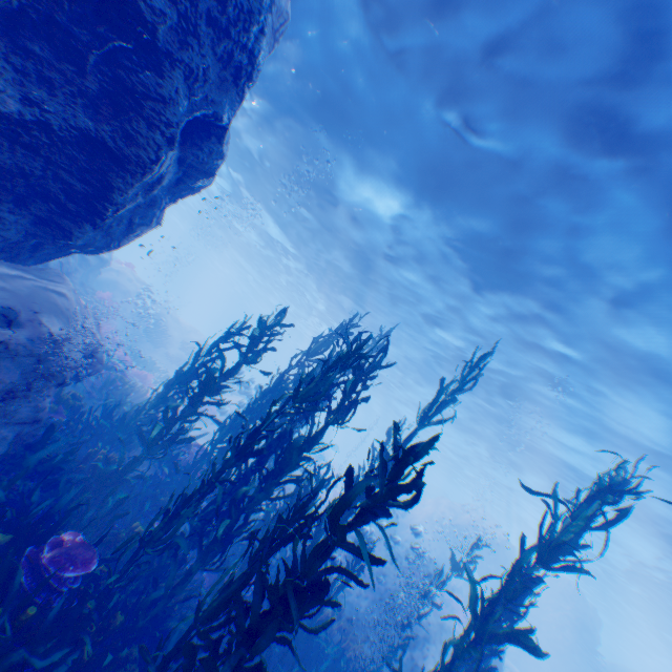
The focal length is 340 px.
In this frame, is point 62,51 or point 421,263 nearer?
point 62,51

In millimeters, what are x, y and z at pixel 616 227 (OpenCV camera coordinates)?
(6501, -2515, 7777)

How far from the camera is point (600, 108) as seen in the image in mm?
6414

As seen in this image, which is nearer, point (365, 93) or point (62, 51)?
point (62, 51)

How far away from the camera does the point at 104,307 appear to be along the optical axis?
15.7m

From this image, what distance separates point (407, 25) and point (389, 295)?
1275 cm

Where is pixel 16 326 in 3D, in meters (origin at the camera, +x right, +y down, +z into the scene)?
(-4.94, -0.15, 5.20)

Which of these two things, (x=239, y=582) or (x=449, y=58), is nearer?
(x=239, y=582)

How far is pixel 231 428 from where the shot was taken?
30.0ft

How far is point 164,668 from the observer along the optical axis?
409cm

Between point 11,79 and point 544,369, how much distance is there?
16770mm

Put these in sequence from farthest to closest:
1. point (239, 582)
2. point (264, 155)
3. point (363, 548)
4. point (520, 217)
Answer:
point (264, 155) > point (520, 217) > point (239, 582) > point (363, 548)

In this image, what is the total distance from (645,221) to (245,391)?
1748 cm

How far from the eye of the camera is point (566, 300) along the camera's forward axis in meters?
10.4

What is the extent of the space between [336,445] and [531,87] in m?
19.3

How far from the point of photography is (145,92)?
5.27 metres

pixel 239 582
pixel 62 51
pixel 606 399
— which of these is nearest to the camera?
pixel 239 582

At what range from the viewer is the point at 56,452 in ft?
21.8

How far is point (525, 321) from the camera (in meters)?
12.6

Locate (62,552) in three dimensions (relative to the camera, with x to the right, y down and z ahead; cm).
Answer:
(-373, 295, 458)

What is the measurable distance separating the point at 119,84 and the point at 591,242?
10430mm

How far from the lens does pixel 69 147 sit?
5.25 metres

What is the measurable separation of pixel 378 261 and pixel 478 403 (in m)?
11.8
